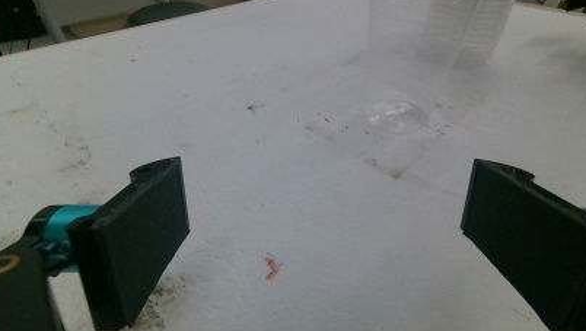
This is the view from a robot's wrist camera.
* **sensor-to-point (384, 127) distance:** 9 in.
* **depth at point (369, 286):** 5 in.
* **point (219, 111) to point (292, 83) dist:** 3 in.
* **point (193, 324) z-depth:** 5 in.
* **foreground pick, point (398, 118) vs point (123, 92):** Point (398, 118).
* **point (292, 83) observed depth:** 11 in.
